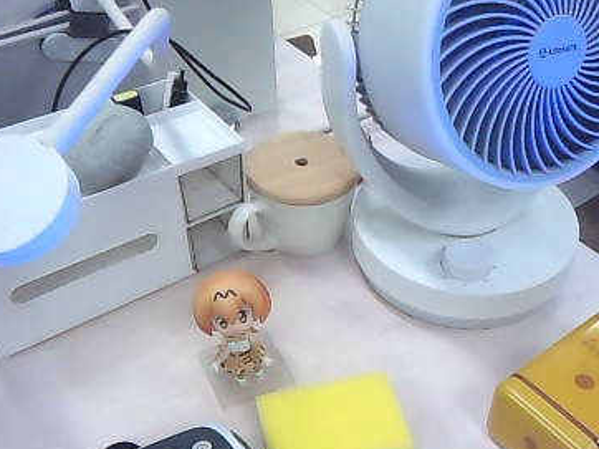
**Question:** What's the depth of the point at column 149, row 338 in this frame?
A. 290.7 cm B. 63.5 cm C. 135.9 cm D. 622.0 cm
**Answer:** B

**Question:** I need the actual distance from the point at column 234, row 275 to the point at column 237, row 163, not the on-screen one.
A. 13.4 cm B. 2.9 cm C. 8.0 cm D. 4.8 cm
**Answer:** A

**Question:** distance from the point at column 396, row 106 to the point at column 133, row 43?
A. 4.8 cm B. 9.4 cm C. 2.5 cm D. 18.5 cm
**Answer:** D

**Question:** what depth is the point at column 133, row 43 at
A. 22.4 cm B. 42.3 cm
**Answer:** B

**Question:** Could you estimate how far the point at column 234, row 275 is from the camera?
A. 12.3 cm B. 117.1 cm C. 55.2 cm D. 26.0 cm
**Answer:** C

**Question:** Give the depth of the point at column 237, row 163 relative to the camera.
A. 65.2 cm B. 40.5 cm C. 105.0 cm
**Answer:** A

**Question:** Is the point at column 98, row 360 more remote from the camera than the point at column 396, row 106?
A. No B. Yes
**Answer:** B

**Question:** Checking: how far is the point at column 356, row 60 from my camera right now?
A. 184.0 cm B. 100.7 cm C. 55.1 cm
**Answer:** C

